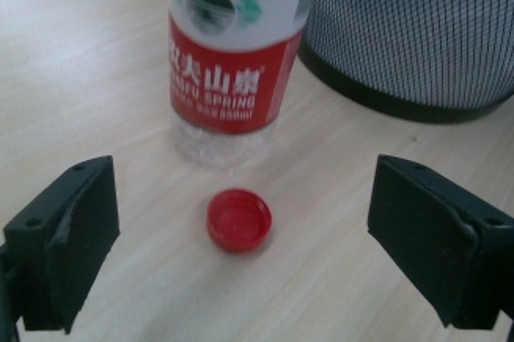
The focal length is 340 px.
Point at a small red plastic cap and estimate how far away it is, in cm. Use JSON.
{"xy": [236, 218], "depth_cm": 18.1}
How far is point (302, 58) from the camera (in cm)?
28.5
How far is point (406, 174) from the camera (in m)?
0.085
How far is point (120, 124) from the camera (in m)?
0.220
